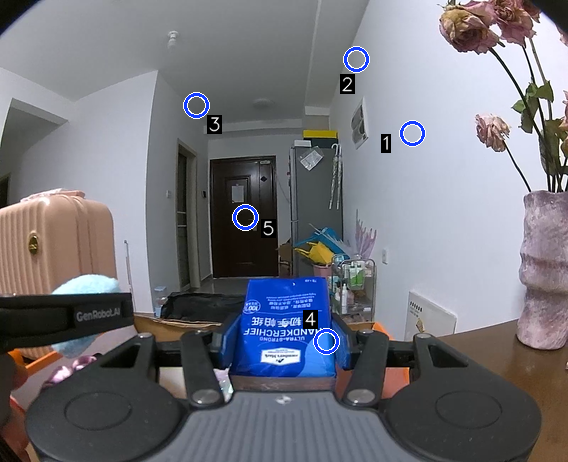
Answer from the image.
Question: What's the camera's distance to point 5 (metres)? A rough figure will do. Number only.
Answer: 4.4

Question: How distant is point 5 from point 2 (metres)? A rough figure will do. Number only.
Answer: 3.2

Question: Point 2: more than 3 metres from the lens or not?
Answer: no

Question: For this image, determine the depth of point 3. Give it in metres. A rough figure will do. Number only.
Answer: 3.2

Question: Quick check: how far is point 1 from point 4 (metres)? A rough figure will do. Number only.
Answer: 1.3

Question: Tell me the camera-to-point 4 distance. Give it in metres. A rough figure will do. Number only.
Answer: 0.1

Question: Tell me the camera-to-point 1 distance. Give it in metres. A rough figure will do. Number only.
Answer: 1.1

